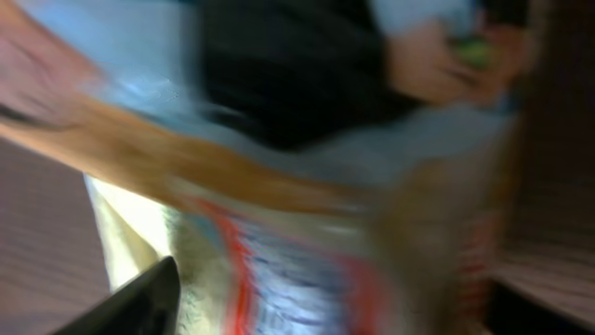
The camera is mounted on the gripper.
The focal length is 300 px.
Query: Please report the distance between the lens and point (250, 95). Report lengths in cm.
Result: 7.7 cm
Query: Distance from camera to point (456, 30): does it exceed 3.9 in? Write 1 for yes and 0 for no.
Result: 0
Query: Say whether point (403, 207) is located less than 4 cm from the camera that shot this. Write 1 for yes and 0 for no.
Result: 0
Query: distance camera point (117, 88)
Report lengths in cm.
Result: 8.4 cm
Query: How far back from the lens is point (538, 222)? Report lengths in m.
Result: 0.084 m
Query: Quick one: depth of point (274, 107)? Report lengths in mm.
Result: 76 mm
